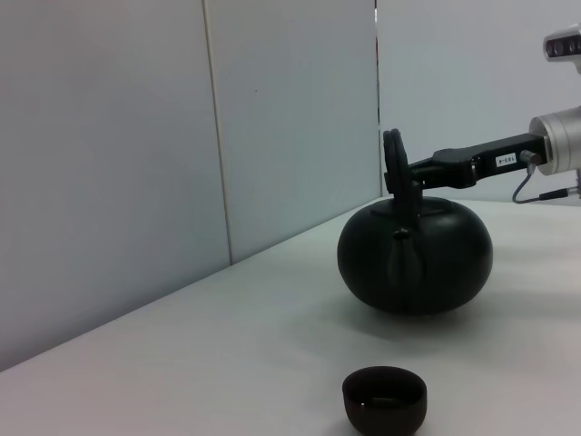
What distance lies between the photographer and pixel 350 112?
2.873ft

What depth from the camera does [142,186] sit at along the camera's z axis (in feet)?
1.871

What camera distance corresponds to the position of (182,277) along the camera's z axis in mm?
628

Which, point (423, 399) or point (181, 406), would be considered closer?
point (423, 399)

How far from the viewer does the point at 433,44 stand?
877 mm

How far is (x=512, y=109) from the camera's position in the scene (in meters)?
0.837

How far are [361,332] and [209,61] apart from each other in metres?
0.348

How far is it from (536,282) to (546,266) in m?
0.050

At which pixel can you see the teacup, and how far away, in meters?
(383, 400), 0.357 meters

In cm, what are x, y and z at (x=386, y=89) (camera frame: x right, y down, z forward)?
(17.2, -22.1, 93.7)

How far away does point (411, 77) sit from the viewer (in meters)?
0.909

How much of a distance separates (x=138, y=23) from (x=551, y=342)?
467mm

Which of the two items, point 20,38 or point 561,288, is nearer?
point 20,38

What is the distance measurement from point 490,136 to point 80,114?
621 millimetres

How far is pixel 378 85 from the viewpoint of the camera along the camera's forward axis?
3.087ft

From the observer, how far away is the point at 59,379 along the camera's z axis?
445 millimetres

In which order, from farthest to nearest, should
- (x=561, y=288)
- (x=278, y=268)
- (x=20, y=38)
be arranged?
(x=278, y=268), (x=561, y=288), (x=20, y=38)

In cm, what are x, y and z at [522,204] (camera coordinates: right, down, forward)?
(36.2, -2.4, 84.8)

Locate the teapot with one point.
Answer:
(414, 255)
